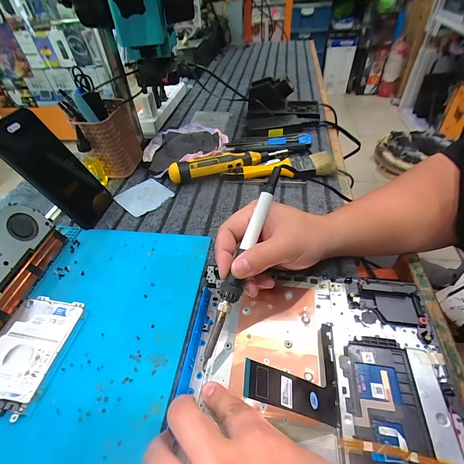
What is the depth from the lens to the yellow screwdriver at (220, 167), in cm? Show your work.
Opposite edges: (168, 175), (286, 149)
Real size parallel to the image plane ≈ 21.1 cm
Apparent size = sqrt((286 - 168)^2 + (175 - 149)^2) = 121 px
Focal length ≈ 270 px
Distance from the camera = focal length * real size / apparent size = 270 * 21.1 / 121 = 47.1 cm
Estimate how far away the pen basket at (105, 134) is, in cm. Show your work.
Opposite edges: (106, 102), (132, 174)
Real size parallel to the image plane ≈ 13.8 cm
Apparent size = sqrt((132 - 106)^2 + (174 - 102)^2) = 77 px
Distance from the camera = focal length * real size / apparent size = 270 * 13.8 / 77 = 48.4 cm
